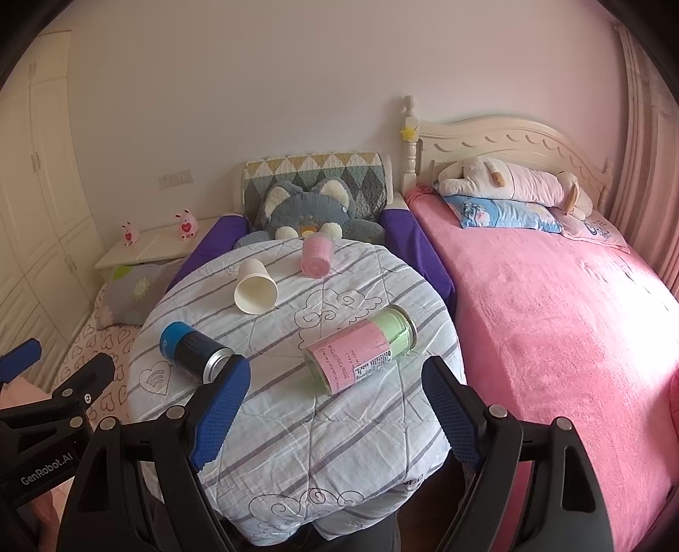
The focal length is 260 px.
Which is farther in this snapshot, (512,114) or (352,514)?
(512,114)

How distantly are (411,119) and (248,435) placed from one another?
1.347 meters

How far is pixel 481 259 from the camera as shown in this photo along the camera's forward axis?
793mm

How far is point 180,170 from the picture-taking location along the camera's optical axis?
1242 mm

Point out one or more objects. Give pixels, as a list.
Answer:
- pink bed (572, 331)

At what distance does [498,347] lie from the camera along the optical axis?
0.535 metres

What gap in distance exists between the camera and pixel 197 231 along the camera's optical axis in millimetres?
1309

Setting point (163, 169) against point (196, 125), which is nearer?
point (196, 125)

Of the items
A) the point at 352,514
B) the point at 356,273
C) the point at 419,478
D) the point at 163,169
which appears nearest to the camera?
the point at 419,478

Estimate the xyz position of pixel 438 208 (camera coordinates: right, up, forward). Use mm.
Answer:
(493, 393, 1122)

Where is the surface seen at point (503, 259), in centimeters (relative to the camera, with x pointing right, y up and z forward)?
(59.9, 11.3, 78.3)

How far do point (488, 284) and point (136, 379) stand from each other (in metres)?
0.895

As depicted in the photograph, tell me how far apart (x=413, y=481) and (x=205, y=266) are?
587mm

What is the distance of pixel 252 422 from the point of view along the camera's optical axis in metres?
0.284

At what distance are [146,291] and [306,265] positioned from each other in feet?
3.225

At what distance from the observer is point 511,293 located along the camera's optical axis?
2.153ft

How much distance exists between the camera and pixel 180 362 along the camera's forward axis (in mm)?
301

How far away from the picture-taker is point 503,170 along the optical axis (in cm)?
98.7
